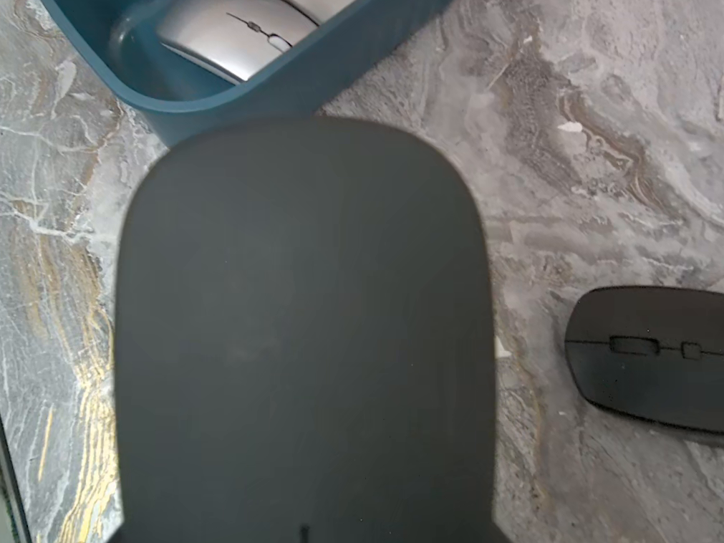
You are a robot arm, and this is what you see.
Input: Please compute the straight-line distance between the storage box at column 268, row 87 and point column 418, row 119. [cm] Answer in JSON.
Output: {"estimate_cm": 9.9}
Input: Which is more close to camera, point column 552, row 268 or the storage box at column 268, row 87? Answer in JSON.
Output: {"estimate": "storage box at column 268, row 87"}
Input: Guess how far point column 665, row 180 is from the lens. [cm] Answer in JSON.
Output: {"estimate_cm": 27.0}
